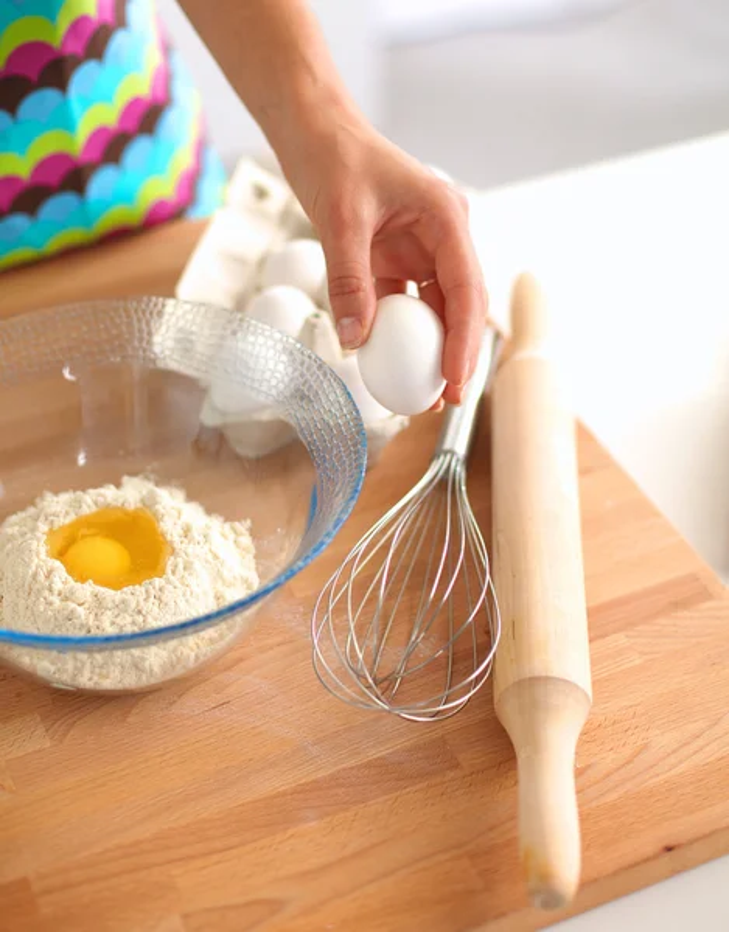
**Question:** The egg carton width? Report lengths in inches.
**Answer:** 3.9 in

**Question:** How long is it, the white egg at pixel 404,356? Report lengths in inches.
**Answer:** 2.3 in

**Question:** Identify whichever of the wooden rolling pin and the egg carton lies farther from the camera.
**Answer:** the egg carton

